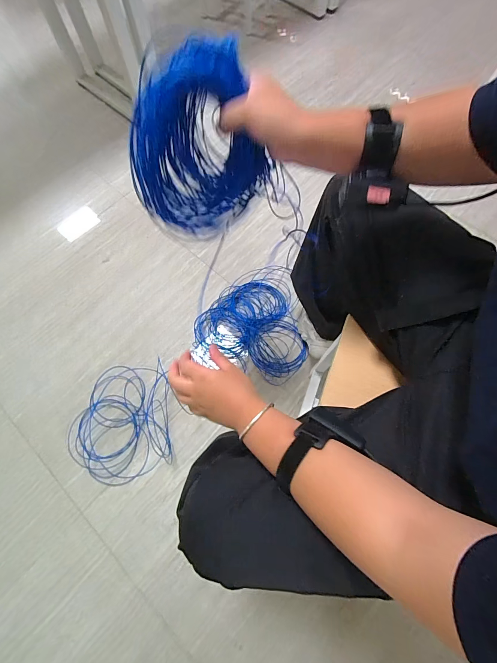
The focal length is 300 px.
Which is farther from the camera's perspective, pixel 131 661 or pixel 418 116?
pixel 131 661

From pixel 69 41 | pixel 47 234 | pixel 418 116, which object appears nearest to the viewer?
pixel 418 116

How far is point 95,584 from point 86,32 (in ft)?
7.296

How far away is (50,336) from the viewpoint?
1032mm

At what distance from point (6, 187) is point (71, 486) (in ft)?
4.964

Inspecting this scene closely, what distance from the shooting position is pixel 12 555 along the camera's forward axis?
0.825 m

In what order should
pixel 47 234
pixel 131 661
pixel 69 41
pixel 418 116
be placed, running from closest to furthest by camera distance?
1. pixel 418 116
2. pixel 131 661
3. pixel 47 234
4. pixel 69 41

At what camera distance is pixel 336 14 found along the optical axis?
1776 mm

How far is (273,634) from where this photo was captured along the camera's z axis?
762 mm

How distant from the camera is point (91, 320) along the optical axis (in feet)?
3.428

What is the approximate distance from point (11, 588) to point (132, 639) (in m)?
0.364

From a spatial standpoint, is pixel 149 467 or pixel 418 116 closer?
pixel 418 116

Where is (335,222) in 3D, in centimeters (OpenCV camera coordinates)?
(15.5, -19.5, 52.7)

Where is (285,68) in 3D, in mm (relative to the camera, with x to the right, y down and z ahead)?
(195, -1371, 1543)

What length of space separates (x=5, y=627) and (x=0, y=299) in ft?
3.284

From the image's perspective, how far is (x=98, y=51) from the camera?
4.820 ft

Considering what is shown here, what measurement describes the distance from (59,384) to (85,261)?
466mm

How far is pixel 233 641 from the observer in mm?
744

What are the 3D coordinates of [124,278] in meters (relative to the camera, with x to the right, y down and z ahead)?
(-0.461, -0.195, 1.097)

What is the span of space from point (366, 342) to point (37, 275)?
1218 mm

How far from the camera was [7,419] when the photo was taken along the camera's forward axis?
0.955 meters

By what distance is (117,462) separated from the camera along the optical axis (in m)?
0.872
